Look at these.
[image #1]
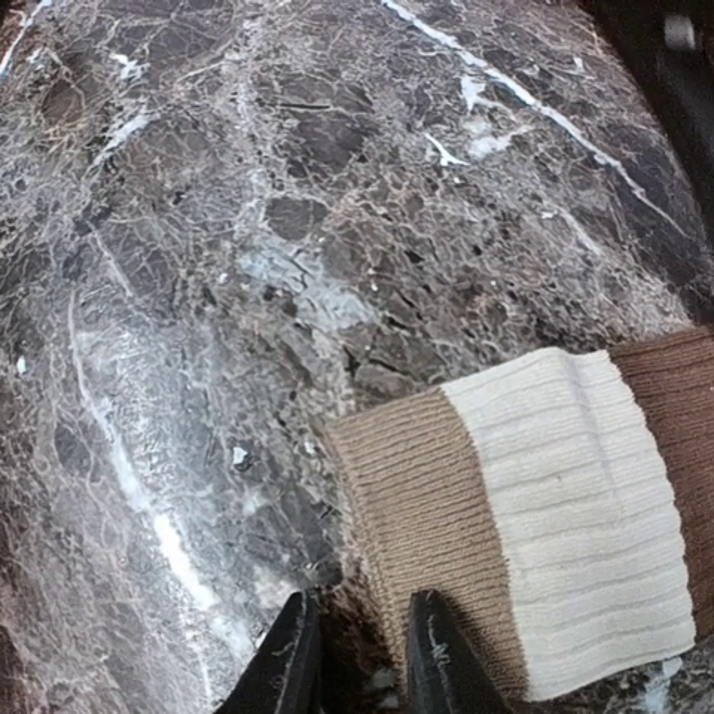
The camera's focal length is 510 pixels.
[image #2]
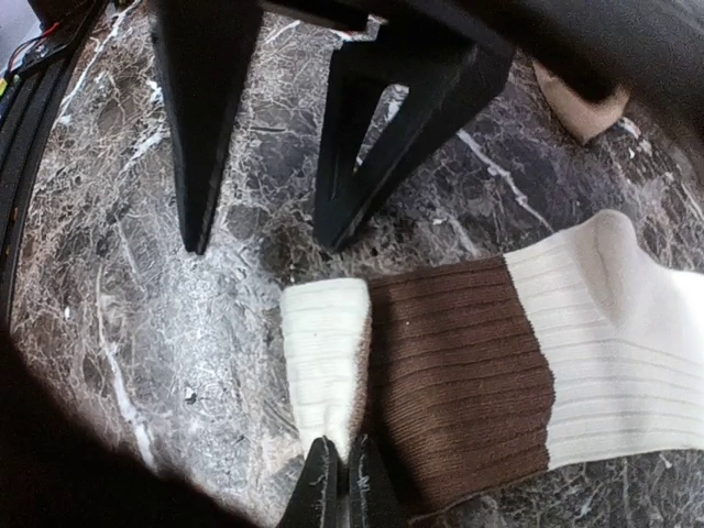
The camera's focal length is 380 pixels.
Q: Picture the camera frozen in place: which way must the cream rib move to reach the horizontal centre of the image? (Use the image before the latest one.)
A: left
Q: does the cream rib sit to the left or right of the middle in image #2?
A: right
